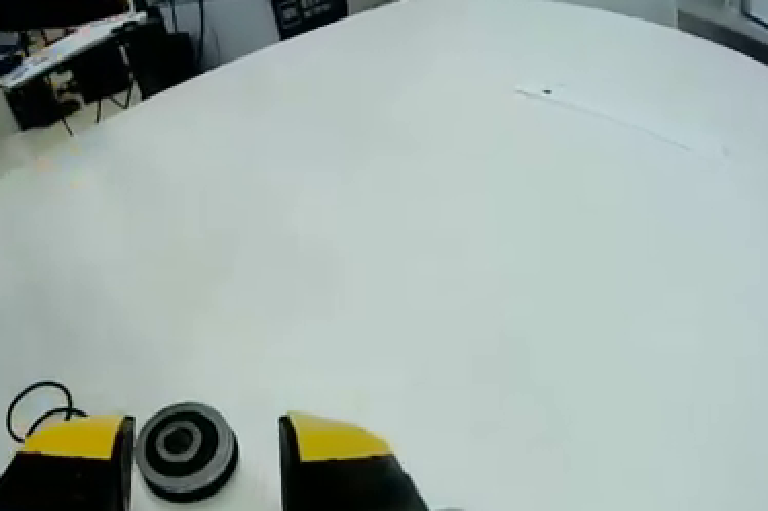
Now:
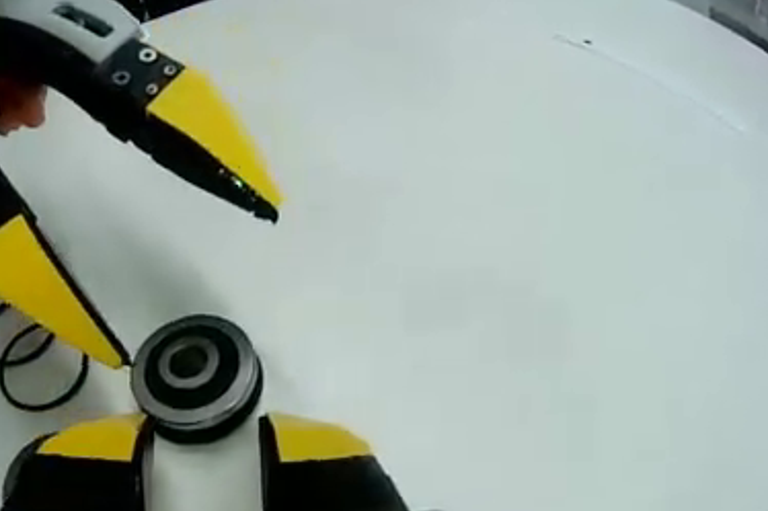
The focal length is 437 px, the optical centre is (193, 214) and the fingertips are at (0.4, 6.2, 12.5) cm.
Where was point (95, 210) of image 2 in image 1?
[98, 299]
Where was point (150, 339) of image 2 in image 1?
[148, 424]
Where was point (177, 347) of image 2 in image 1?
[169, 430]
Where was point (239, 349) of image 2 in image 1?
[218, 431]
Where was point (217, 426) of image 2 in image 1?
[204, 488]
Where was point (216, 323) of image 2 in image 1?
[200, 409]
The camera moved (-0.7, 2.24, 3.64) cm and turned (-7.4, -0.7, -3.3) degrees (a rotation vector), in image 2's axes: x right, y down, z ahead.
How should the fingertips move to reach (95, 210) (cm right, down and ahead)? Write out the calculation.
Same point in image 1: (98, 299)
Lens distortion: too large to triangulate
Depth ≈ 24.8 cm
Right of the camera = (x - centre x) × depth / focal length = (95 - 193) × 24.8 / 437 = -5.6 cm
Down from the camera = (y - centre y) × depth / focal length = (210 - 214) × 24.8 / 437 = -0.2 cm
Offset = (right, down, depth) - fingertips = (-5.6, -0.2, 24.8) - (0.4, 6.2, 12.5) = (-6.0, -6.4, 12.3) cm
Is that point where the fingertips would close? no
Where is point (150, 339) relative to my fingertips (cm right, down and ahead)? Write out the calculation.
Same point in image 1: (148, 424)
Lens distortion: too large to triangulate
Depth ≈ 14.4 cm
Right of the camera ≈ -1.4 cm
Down from the camera ≈ 4.3 cm
Offset = (right, down, depth) - fingertips = (-1.4, 4.3, 14.4) - (0.4, 6.2, 12.5) = (-1.8, -1.9, 1.9) cm
Is that point where the fingertips would close? no
